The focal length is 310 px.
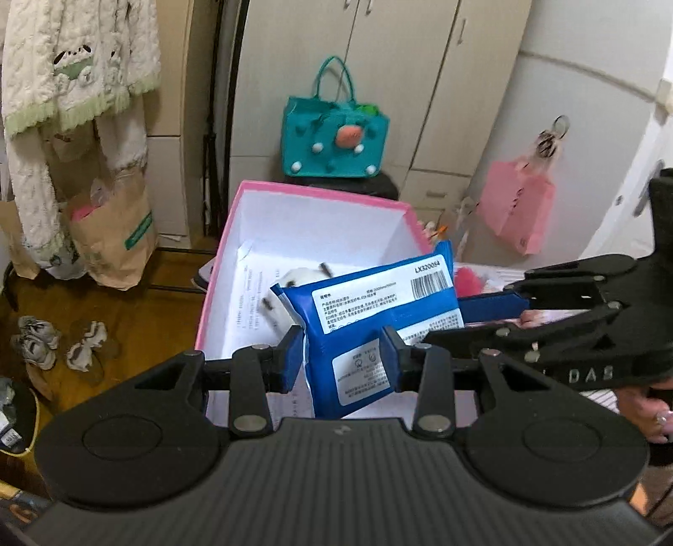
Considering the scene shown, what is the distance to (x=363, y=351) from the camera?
0.161m

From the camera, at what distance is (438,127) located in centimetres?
109.1

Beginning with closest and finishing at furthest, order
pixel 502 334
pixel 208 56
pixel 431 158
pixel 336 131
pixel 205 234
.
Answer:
pixel 502 334 → pixel 336 131 → pixel 208 56 → pixel 431 158 → pixel 205 234

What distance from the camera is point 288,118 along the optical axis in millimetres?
749

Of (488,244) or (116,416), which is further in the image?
(488,244)

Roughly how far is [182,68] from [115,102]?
0.294 meters

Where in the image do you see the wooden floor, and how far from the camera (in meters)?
(139, 318), 0.973 meters

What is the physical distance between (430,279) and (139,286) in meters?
1.228

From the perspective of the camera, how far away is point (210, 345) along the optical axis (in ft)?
0.707

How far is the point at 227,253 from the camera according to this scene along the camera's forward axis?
28.6 cm

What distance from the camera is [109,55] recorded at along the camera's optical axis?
1.645 ft

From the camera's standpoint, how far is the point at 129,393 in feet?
0.196

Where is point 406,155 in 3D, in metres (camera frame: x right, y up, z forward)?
(0.257, 0.403, 1.144)

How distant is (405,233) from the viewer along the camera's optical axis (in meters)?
0.371

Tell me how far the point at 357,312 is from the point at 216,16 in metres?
1.231

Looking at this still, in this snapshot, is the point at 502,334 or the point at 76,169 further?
the point at 76,169

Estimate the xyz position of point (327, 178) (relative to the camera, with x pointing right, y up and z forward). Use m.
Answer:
(-0.036, 0.241, 0.913)

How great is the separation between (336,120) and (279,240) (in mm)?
535

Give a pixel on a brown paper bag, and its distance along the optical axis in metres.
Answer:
[112,231], 0.759 metres
